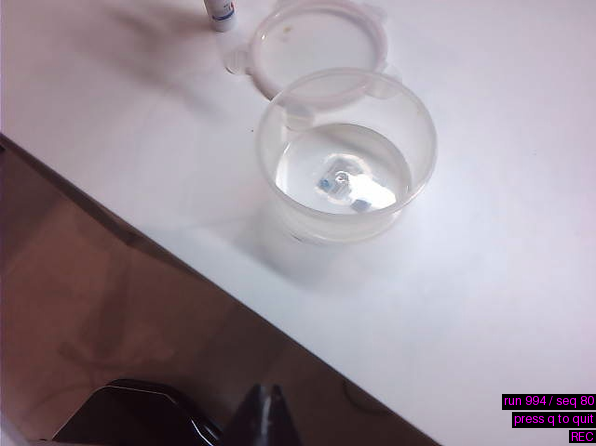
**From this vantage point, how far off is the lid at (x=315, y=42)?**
508 millimetres

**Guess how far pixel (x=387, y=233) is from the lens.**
408 millimetres

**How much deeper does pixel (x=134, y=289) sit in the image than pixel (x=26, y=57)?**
654 millimetres

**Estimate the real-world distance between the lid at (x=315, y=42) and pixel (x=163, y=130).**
208 millimetres

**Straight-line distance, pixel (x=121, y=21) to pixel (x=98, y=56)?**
59 millimetres

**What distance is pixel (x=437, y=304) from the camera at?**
378 millimetres

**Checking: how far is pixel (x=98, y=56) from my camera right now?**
519 millimetres

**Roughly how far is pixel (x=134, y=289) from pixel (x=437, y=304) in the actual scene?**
1002 millimetres

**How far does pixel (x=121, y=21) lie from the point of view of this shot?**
540 millimetres

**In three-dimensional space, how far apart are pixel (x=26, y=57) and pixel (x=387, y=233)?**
492 millimetres

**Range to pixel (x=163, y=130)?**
471 millimetres

